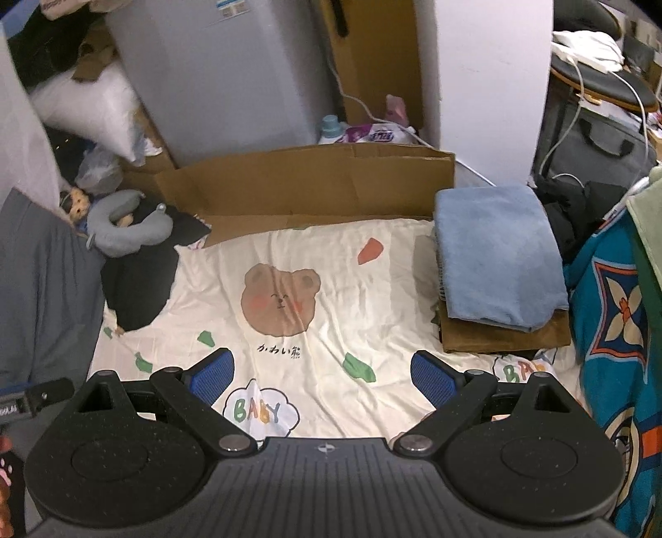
- Please report the distance between the lens and the light blue folded garment seen at column 496, row 251. (in cm) Return JSON.
- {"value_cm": 51.1}
- Could you check if the grey appliance seen at column 215, row 79 is closer to the camera than 30 centimetres? Return JSON.
- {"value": false}
- Who's closer to the camera, point column 155, row 214 or point column 188, row 73? Return JSON.
- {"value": "point column 188, row 73"}
- Pick the farther one: point column 105, row 365 or point column 483, row 245. Return JSON.
- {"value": "point column 105, row 365"}
- What is the depth value of point column 87, row 154 in cm? Return JSON.
- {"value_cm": 70.2}
